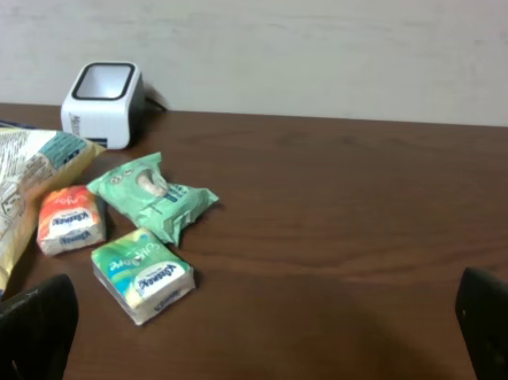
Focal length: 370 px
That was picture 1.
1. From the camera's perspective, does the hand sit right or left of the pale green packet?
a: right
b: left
a: right
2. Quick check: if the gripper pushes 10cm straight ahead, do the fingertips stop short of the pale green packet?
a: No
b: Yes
b: Yes
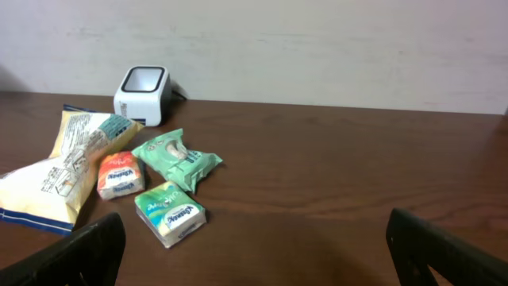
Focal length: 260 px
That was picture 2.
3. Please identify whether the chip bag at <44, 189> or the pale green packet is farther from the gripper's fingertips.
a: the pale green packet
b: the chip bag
b: the chip bag
